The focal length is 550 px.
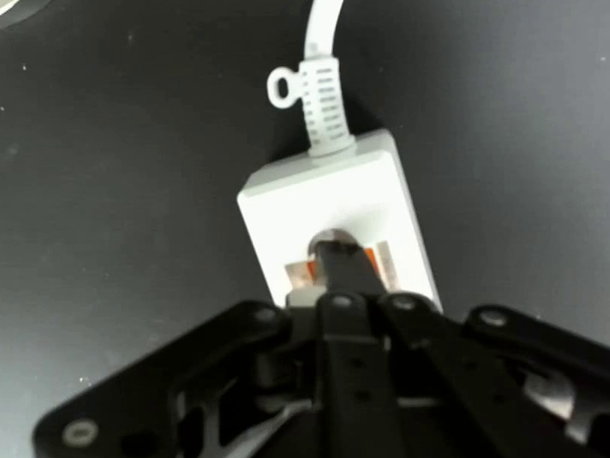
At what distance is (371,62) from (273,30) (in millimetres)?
35

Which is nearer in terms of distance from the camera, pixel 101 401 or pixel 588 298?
pixel 101 401

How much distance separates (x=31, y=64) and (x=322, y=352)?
0.175 meters

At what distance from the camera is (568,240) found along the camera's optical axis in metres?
0.197

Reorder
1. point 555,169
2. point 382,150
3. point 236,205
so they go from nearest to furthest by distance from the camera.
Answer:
point 382,150 < point 555,169 < point 236,205

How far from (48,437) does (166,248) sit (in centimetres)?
14.7

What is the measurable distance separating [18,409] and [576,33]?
0.947 feet

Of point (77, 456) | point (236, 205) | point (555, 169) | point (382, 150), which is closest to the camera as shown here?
point (77, 456)

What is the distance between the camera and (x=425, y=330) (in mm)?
119

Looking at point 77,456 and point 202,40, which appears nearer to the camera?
point 77,456

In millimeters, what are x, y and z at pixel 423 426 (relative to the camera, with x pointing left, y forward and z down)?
(-19, 93, 32)

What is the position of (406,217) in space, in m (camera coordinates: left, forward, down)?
(-0.030, 0.171, -0.004)

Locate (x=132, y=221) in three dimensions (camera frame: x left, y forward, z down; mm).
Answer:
(71, 221, -3)

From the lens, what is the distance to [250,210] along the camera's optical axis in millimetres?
171

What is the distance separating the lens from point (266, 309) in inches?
4.77

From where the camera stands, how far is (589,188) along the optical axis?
0.624 feet

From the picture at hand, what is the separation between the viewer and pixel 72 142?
0.701 ft

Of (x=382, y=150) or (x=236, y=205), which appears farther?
(x=236, y=205)

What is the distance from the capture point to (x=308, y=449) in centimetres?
8.6

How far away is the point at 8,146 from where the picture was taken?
0.718ft

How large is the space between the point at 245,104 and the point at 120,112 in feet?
0.166

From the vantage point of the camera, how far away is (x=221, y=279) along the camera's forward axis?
223mm

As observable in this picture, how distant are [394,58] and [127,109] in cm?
10.0
